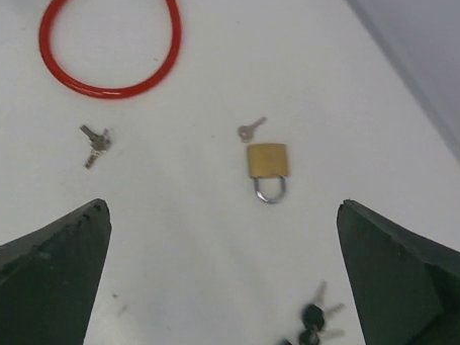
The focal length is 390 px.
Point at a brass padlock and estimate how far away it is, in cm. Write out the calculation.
Location: (266, 158)
Edge pixels: (265, 144), (273, 203)
Apparent size = √((273 − 265)² + (203 − 144)²) = 60 px
True size ≈ 7.1 cm
Depth = focal length × true size ÷ apparent size = 390 × 7.1 ÷ 60 = 46.1 cm
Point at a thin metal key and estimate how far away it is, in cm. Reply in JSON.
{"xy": [100, 141], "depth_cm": 44.7}
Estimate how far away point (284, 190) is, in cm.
47.1
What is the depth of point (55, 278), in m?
0.101
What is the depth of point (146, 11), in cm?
51.7
